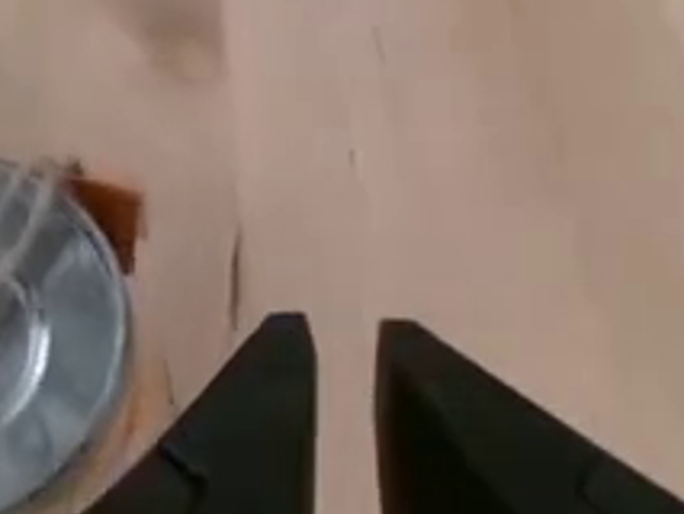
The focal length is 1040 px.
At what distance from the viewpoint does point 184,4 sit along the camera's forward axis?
333 mm

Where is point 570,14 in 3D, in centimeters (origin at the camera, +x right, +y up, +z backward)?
(7.3, 7.8, -33.8)

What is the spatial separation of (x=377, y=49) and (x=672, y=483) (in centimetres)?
15.2

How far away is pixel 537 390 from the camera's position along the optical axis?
0.944 feet

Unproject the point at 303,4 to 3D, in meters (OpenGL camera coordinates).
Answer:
(-0.013, 0.082, -0.335)

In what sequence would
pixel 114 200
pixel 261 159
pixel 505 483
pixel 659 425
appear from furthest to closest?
pixel 261 159
pixel 659 425
pixel 114 200
pixel 505 483

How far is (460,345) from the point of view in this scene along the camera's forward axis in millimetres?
292

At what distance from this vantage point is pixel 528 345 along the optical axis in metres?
0.293

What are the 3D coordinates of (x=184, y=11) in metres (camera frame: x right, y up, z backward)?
(-0.052, 0.080, -0.332)

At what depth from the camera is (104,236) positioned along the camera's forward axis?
8.05 inches

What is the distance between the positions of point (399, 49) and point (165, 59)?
7.4 cm

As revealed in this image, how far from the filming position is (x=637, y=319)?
29.7 centimetres

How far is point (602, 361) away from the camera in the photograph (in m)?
0.292

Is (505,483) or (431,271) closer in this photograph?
(505,483)

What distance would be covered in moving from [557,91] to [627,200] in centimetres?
4.1

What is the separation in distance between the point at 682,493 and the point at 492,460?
22.2cm

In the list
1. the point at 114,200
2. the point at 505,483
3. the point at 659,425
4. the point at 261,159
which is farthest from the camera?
the point at 261,159

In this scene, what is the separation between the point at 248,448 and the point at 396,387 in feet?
0.078

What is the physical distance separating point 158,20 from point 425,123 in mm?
92

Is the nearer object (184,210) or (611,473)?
(611,473)

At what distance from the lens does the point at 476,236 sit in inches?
12.01

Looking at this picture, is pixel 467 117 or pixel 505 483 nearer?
pixel 505 483

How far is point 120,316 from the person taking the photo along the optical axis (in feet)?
0.652
